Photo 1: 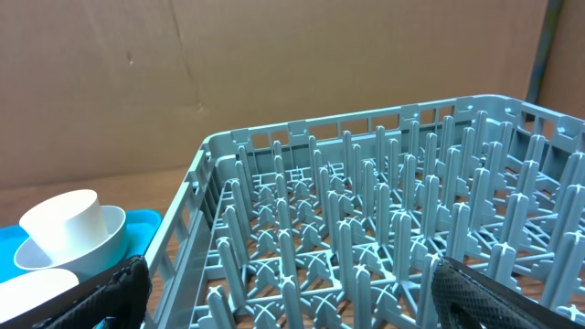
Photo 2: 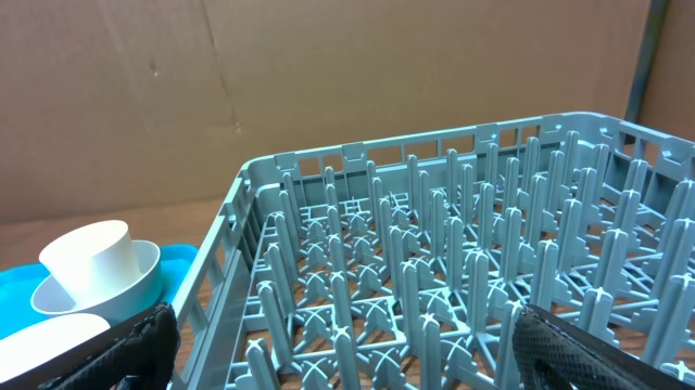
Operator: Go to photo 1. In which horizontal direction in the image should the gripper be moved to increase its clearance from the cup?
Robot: Right.
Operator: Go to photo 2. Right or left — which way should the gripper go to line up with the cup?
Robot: Left.
